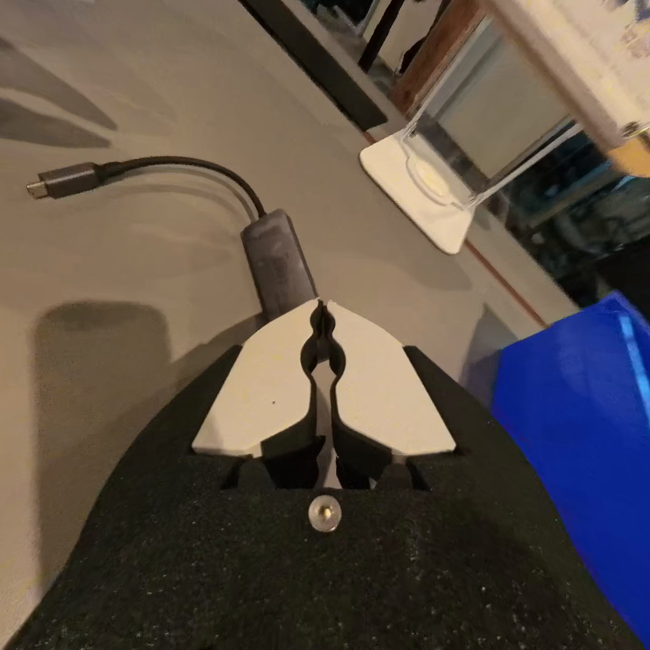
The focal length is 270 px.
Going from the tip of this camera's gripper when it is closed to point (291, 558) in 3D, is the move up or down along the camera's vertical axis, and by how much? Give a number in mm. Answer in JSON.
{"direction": "down", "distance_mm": 47}

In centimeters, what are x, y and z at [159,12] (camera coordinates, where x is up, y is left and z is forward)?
(27.9, 14.7, 24.3)

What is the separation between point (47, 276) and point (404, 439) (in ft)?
0.538

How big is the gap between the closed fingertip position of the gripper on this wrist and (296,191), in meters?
0.145

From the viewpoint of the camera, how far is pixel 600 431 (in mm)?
156

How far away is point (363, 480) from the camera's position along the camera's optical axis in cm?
15.6

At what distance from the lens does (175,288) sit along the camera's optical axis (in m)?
0.151

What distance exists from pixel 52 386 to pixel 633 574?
0.242 meters

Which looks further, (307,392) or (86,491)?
(86,491)

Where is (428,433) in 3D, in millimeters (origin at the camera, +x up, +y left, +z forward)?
(-26, -25, 66)

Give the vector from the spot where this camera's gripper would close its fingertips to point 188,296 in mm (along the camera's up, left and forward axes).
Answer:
(6, 76, 10)

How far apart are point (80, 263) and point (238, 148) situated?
153 millimetres

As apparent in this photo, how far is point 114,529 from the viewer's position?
4.9 cm

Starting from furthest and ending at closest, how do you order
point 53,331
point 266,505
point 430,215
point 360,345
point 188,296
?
point 430,215, point 188,296, point 53,331, point 360,345, point 266,505

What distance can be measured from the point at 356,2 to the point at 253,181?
7.828ft

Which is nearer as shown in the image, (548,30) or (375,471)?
(375,471)

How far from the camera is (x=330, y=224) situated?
0.795 ft

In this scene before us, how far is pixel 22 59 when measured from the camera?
6.30 inches

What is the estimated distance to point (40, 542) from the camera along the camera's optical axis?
0.304 feet

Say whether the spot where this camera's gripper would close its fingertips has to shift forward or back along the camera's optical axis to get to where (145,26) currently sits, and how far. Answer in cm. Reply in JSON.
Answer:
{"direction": "forward", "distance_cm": 8.3}

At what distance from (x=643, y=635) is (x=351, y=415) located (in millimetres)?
136

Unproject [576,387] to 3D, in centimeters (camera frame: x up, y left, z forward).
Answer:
(-4.4, -17.5, 19.0)

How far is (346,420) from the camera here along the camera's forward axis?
0.069 m

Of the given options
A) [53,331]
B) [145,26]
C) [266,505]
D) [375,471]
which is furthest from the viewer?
[145,26]

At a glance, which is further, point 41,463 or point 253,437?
point 41,463

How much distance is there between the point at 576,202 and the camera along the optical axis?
98.81 inches

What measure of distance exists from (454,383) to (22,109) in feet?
0.827
